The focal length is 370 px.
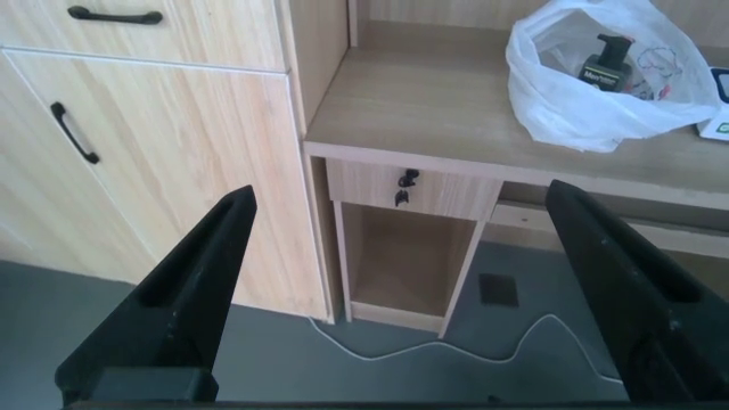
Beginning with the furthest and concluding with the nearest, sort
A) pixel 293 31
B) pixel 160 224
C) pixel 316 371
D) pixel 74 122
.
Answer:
pixel 316 371
pixel 160 224
pixel 74 122
pixel 293 31

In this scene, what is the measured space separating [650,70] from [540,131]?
0.230 m

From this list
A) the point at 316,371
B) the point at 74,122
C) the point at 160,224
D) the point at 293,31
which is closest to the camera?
the point at 293,31

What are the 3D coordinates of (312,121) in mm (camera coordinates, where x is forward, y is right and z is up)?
(569, -78, 136)

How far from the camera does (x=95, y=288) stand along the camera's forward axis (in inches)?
42.88

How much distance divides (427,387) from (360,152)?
0.652 meters

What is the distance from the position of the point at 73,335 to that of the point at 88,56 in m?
0.852

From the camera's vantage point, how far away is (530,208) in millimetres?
579

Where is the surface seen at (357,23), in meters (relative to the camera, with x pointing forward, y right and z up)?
(0.696, -0.013, 0.349)

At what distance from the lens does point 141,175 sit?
651 millimetres

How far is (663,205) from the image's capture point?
21.66 inches

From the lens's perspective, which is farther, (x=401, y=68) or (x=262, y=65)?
(x=401, y=68)

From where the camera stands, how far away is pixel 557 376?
0.922m

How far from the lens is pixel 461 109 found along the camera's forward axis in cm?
59.1

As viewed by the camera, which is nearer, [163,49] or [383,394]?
[163,49]

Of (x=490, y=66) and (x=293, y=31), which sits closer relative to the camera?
(x=293, y=31)

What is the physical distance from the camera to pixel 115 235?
2.687 feet

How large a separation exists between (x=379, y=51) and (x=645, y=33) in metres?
0.421

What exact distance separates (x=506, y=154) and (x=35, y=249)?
113.6 centimetres

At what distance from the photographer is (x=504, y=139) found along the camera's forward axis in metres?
0.547

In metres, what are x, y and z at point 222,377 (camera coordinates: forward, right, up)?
(0.930, -0.352, -0.414)

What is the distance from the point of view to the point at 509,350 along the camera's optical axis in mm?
958

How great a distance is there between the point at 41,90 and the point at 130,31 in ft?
0.705
